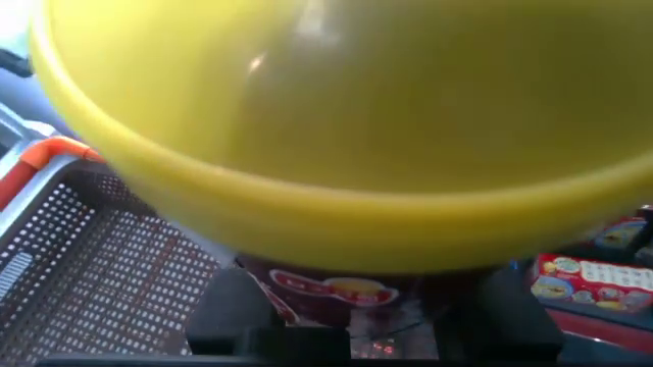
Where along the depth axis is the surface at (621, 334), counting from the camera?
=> Approx. 20.7 inches.
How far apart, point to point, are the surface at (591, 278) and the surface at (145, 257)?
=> Approx. 26.0 inches.
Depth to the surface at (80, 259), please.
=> Approx. 19.2 inches.
